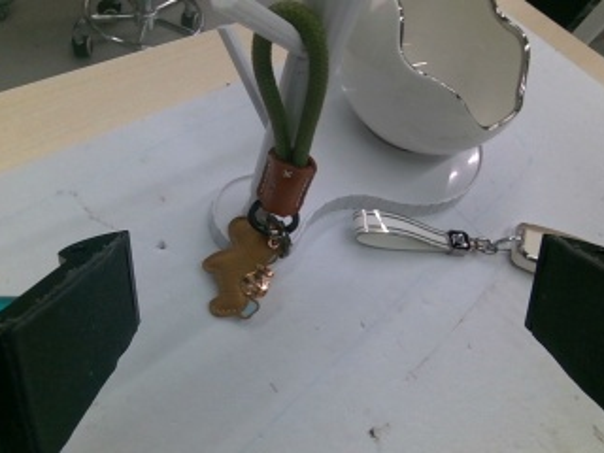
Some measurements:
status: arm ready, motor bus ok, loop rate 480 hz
> Which is nearest the camera out of the surface at [370, 236] and the surface at [265, 289]?
The surface at [265, 289].
> From the camera, how far is the surface at [384, 150]? I need it in centimetres. Round it.
About 31 centimetres.
> The surface at [59, 70] or the white strap keychain at [404, 231], farther from camera?
the surface at [59, 70]
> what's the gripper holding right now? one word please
nothing
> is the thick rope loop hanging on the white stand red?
no, the rope loop is green.
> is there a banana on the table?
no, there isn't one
> Say the depth of the surface at [214, 36]. I need it in centimetres. Round it.
It's about 37 centimetres away.
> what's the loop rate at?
480 hz
